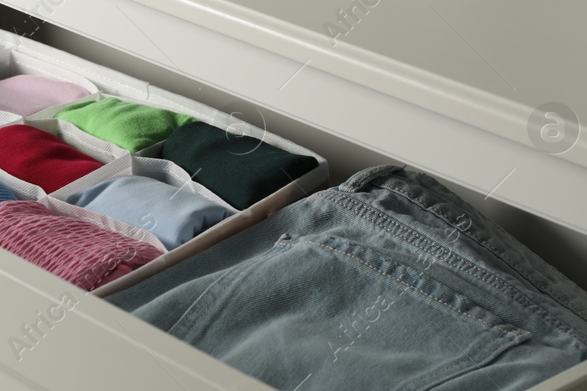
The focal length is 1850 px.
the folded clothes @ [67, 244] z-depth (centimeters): 104.3
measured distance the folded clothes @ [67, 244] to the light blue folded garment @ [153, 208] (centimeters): 8.2
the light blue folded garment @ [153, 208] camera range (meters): 1.106
